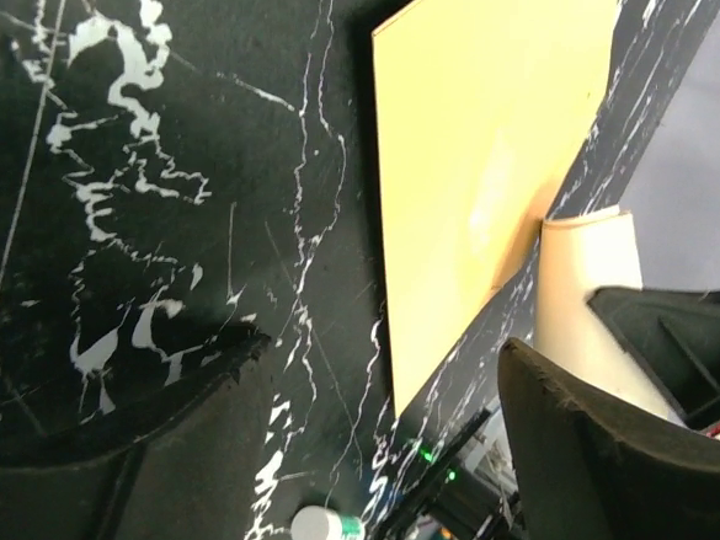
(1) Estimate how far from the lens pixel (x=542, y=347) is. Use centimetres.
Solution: 30.6 centimetres from the camera.
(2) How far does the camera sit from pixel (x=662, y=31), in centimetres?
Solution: I'd estimate 32.5 centimetres.
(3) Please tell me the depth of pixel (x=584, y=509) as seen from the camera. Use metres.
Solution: 0.079 metres from the camera.
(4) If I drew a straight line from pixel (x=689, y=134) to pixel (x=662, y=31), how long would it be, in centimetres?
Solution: Estimated: 23.9 centimetres.
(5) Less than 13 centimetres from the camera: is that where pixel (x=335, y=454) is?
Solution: No.
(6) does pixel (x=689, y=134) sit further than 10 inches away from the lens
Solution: Yes.
